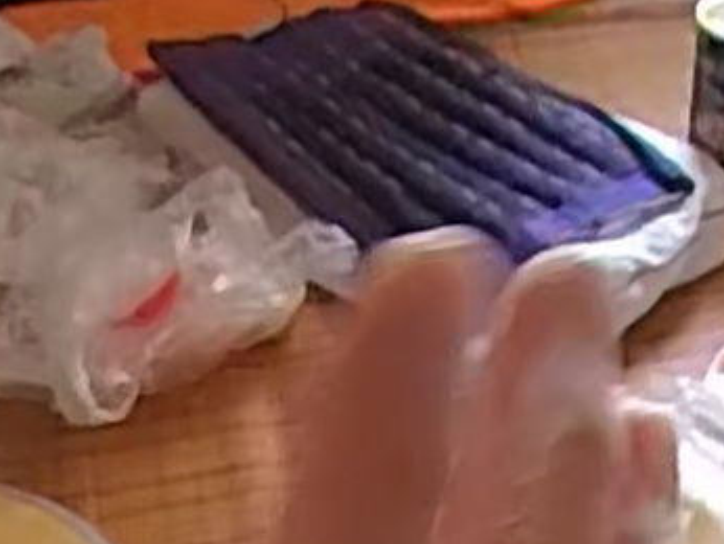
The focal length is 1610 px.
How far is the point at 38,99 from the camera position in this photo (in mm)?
1665

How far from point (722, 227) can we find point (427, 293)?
4.209ft

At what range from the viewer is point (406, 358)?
14.4 centimetres

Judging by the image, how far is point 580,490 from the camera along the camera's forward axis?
16.4 centimetres

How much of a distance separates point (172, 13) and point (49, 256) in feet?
2.297

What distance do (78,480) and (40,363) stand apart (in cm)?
13.5

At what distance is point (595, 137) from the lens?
4.775 feet

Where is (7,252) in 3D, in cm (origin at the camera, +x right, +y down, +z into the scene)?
(-30.2, -1.7, 139.4)

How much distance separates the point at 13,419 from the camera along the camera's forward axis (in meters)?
1.247

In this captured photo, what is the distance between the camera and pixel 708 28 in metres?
1.433

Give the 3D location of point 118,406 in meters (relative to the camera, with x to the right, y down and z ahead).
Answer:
(-0.178, 0.099, 1.189)

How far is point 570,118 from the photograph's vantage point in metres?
1.503

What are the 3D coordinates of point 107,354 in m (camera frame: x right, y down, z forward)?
(-0.199, 0.065, 1.274)

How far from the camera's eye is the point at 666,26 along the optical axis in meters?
1.942

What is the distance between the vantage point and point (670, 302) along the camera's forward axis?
1.314 m
